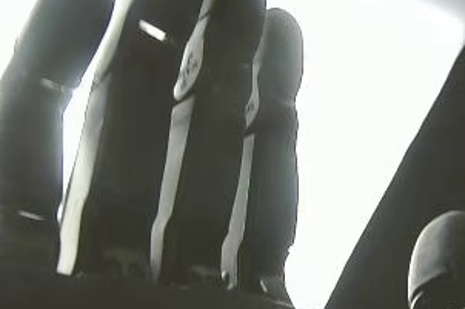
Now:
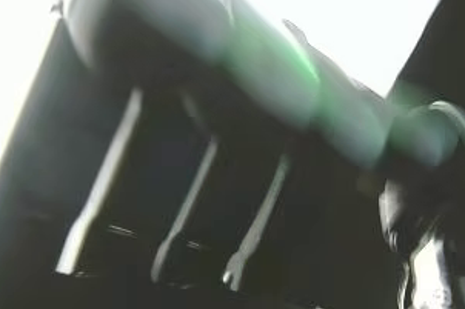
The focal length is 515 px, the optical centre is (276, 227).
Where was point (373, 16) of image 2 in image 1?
[389, 65]
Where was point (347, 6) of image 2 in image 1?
[359, 59]
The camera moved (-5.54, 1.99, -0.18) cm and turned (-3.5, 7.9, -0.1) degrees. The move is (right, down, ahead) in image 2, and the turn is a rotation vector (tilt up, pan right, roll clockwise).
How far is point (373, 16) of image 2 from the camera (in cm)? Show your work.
Match in image 1: (389, 65)
Lens distortion: small
Corrected for the turn = (389, 65) rotated by (3.5, -7.9, 0.1) degrees = (318, 34)
Disparity in x = 318 − 373 = -55 px
Pixels from centre = 318 − 276 = 42 px
Depth = (focal length × move right − pixels from centre × move ahead) ÷ disparity = (515 × (-5.54) − 42 × (-0.18)) ÷ (-55) = (-2853.1 − (-7.56)) ÷ (-55) = -2845.54 ÷ (-55) = 51.7 cm
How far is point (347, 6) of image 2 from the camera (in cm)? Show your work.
Match in image 1: (359, 59)
Lens distortion: small
Corrected for the turn = (359, 59) rotated by (3.5, -7.9, 0.1) degrees = (289, 26)
Disparity in x = 289 − 347 = -58 px
Pixels from centre = 289 − 276 = 13 px
Depth = (focal length × move right − pixels from centre × move ahead) ÷ disparity = (515 × (-5.54) − 13 × (-0.18)) ÷ (-58) = (-2853.1 − (-2.34)) ÷ (-58) = -2850.76 ÷ (-58) = 49.2 cm
